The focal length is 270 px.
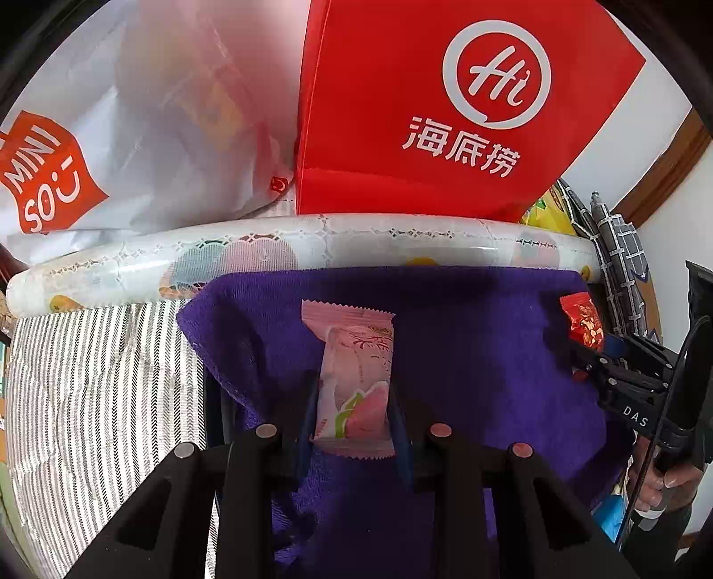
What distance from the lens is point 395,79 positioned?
0.112 m

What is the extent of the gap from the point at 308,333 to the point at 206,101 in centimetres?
14.8

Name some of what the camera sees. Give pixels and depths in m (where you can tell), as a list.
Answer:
- red packet [583,323]: 0.160 m
- purple towel [467,333]: 0.180 m
- white plastic bag [133,133]
- pink snack packet [356,378]: 0.105 m
- red paper bag [445,111]: 0.132 m
- long patterned roll [312,250]: 0.144 m

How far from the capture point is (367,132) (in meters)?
0.146

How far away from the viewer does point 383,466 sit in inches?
5.15

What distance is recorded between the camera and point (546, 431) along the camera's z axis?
0.158m

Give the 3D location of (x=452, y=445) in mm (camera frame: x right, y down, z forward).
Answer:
(28, 38, 67)

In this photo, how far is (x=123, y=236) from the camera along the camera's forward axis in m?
0.119

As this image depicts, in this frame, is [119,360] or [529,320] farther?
[529,320]

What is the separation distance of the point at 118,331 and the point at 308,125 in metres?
0.181

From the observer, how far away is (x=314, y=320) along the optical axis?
0.135 m

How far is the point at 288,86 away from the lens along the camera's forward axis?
17.8 cm

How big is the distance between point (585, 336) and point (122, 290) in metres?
0.325

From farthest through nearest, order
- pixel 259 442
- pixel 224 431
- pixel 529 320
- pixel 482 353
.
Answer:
pixel 529 320 → pixel 482 353 → pixel 224 431 → pixel 259 442

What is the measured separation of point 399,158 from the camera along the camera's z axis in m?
0.166

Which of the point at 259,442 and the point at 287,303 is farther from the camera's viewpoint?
the point at 287,303

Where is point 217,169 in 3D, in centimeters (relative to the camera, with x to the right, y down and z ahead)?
(-8.2, -8.5, 13.7)

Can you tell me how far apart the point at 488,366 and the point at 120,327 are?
0.257 metres
